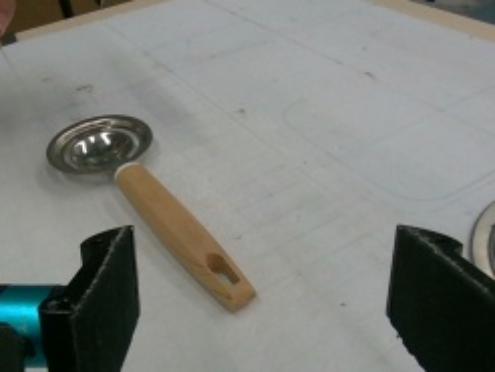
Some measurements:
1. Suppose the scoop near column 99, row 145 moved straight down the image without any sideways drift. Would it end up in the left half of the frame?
Yes.
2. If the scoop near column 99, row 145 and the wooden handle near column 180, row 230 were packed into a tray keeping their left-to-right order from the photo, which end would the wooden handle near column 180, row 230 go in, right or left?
Right.
